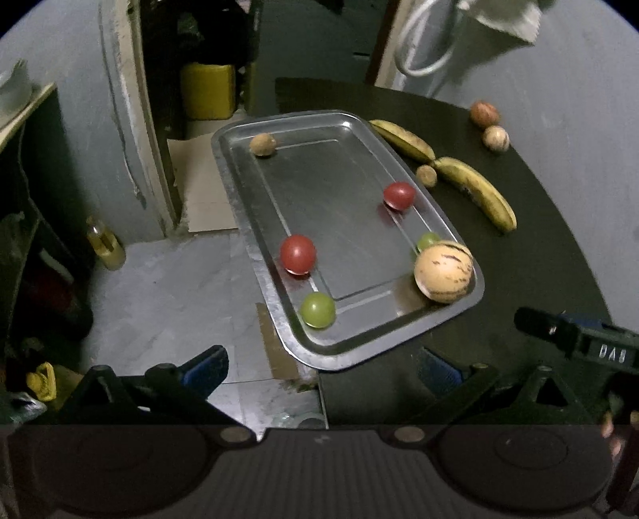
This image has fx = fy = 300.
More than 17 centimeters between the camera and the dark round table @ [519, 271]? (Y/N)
Y
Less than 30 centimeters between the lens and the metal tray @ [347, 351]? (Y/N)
Y
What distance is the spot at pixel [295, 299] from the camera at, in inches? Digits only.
9.4
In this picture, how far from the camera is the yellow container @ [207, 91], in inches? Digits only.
52.6
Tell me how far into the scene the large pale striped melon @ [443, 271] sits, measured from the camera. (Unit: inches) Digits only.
8.6
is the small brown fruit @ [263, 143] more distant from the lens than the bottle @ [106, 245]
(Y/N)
N
